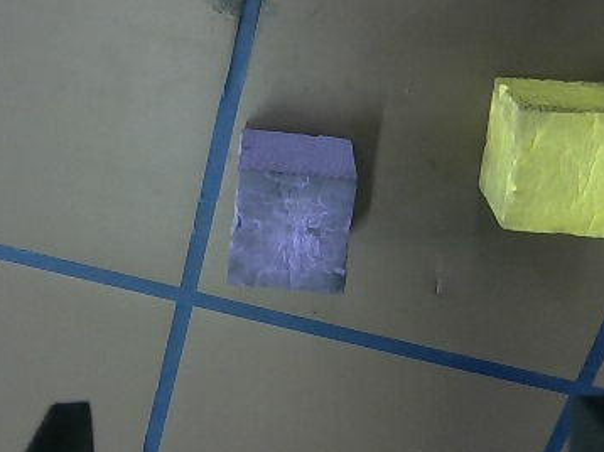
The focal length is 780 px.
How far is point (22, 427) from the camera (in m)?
0.496
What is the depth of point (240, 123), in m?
0.422
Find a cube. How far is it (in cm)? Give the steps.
Position in the image: (566, 142)
Edge pixels: (559, 232), (572, 82)
Apparent span = √((572 - 559)² + (232 - 82)²) = 151 px
True span ≈ 7.5 cm
Distance = focal length × true span / apparent span = 780 × 7.5 / 151 = 38.7 cm
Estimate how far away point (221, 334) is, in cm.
46.5
